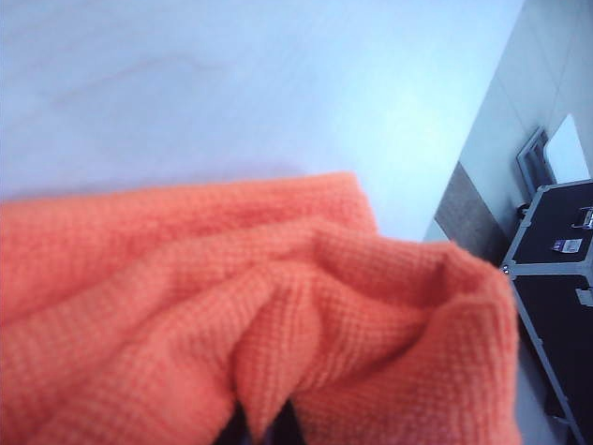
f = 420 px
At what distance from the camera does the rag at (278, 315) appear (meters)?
Close to 0.083 meters.

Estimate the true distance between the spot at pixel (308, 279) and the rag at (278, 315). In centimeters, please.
Looks like 1.0 centimeters.

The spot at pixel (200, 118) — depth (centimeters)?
Roughly 10.4 centimeters.

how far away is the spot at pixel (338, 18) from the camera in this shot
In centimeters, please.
It's about 14.0 centimeters away.

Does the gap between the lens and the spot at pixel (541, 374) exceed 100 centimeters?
yes

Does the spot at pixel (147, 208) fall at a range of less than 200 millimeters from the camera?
yes

